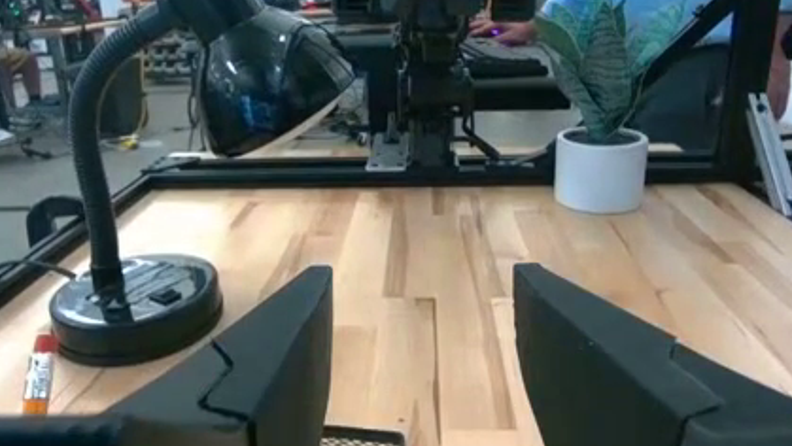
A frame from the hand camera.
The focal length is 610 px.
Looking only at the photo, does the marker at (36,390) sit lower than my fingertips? Yes
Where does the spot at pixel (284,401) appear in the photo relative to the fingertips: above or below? Below
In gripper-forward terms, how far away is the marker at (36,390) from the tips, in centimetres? 22.9 cm
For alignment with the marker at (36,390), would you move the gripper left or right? Left
